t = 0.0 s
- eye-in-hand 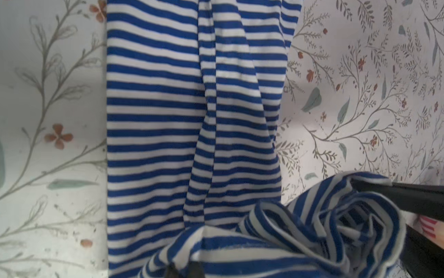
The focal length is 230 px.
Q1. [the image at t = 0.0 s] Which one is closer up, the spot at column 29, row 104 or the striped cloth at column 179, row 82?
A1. spot at column 29, row 104

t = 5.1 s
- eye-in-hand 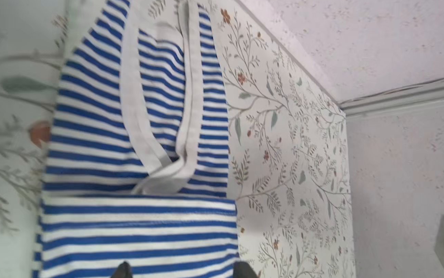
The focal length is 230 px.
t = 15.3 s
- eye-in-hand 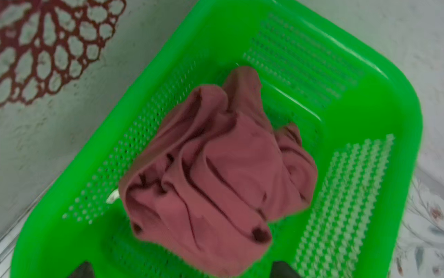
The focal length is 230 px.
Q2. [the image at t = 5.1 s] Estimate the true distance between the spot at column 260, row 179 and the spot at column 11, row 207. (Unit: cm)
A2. 25.8

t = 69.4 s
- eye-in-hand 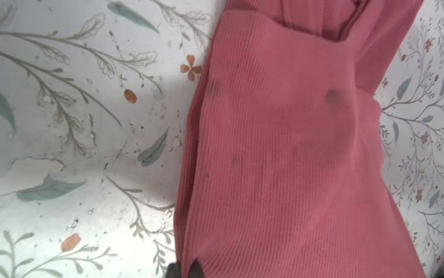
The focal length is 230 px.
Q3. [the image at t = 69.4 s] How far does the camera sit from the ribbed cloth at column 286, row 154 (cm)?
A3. 14.9

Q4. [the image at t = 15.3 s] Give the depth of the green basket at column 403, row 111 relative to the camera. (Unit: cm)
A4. 27.6

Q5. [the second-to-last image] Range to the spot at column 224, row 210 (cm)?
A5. 22.6

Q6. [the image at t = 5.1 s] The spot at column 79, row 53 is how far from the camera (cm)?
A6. 15.3

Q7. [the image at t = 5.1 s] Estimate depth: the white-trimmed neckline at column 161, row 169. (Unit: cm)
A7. 19.2

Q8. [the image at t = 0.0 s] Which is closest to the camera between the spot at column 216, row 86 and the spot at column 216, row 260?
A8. spot at column 216, row 260

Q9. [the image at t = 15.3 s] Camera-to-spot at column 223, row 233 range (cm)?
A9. 22.5

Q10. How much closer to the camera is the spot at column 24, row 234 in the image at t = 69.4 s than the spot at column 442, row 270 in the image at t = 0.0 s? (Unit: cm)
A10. 5.0

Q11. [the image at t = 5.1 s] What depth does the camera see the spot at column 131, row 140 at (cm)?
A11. 17.4

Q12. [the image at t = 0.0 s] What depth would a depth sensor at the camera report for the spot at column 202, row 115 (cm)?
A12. 17.3

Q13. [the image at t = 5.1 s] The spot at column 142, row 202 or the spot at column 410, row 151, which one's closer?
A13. spot at column 142, row 202

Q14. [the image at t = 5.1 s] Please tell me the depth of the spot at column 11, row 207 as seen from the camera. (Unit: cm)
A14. 11.4

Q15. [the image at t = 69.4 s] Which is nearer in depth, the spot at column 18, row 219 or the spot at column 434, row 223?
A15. spot at column 18, row 219

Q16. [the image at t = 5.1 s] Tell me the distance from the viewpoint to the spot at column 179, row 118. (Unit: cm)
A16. 21.6

